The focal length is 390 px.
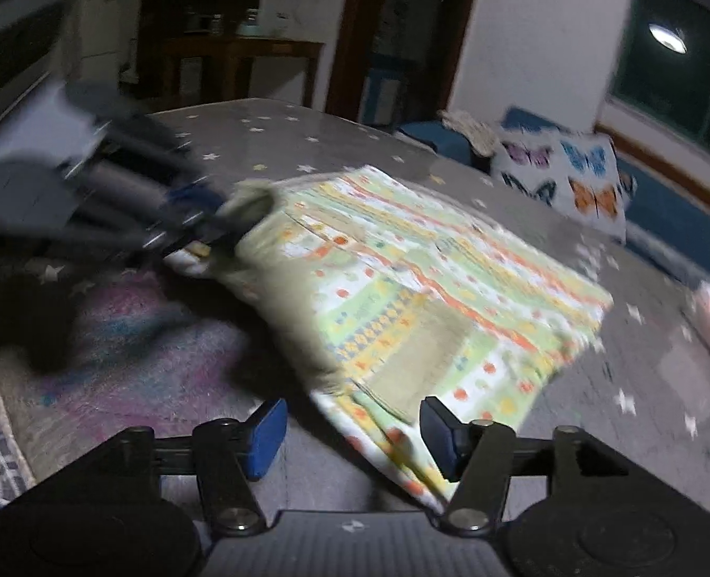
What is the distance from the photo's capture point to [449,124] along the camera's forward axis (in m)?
1.461

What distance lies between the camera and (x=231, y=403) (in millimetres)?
198

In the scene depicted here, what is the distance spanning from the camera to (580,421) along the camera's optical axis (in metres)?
0.225

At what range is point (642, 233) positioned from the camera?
4.668 ft

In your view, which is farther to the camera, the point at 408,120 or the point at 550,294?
the point at 408,120

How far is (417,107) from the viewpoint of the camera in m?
3.596

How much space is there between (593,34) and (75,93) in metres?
2.130

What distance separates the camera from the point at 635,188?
141.8 centimetres

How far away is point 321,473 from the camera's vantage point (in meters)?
0.175

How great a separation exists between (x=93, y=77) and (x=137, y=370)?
4.433 m

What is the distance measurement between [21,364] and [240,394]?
150 mm

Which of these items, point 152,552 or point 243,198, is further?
point 243,198

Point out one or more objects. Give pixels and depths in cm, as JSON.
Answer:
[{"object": "jacket", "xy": [437, 282], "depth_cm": 32.8}]

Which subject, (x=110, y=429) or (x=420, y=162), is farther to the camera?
(x=420, y=162)

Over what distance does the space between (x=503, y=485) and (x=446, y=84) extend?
2274 millimetres

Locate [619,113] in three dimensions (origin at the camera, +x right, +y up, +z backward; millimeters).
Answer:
(1551, 1058, -1758)

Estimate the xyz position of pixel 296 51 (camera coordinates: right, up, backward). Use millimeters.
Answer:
(-369, 1519, -2162)

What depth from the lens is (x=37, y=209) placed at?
11.2 cm
